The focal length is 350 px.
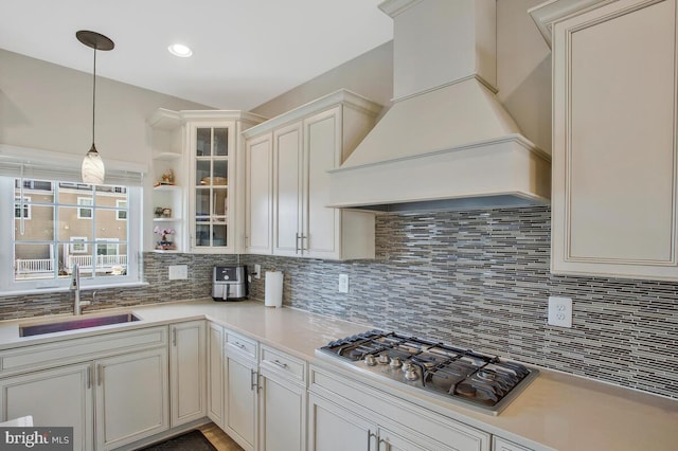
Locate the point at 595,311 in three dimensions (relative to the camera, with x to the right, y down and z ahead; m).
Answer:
(1.02, 0.34, 1.38)

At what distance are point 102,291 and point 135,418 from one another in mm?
954

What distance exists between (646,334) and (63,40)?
131 inches

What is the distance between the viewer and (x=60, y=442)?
5.80 ft

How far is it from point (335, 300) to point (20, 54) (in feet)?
8.72

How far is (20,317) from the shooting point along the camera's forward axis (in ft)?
7.59

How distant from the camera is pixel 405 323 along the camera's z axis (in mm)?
2004

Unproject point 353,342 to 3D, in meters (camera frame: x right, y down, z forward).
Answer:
(0.07, 0.60, 1.79)

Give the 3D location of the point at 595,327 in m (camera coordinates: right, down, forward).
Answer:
(1.02, 0.40, 1.38)

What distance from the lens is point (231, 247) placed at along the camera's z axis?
2791 mm

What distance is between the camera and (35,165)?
2.39 metres

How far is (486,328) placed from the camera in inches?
66.0

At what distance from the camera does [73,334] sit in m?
2.04

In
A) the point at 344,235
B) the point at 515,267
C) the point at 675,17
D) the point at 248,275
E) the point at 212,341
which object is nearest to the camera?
the point at 675,17

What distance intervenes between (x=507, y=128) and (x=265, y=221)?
1.77 meters

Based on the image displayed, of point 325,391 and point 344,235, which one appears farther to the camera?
point 344,235

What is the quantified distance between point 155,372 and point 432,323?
72.4 inches

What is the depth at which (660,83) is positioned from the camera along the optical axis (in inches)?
40.6

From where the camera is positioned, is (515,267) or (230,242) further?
(230,242)

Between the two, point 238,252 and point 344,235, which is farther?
point 238,252

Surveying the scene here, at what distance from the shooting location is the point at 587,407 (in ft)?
3.93

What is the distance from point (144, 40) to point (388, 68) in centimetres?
150

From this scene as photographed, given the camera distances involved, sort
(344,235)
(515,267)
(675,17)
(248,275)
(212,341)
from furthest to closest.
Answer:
(248,275) → (212,341) → (344,235) → (515,267) → (675,17)
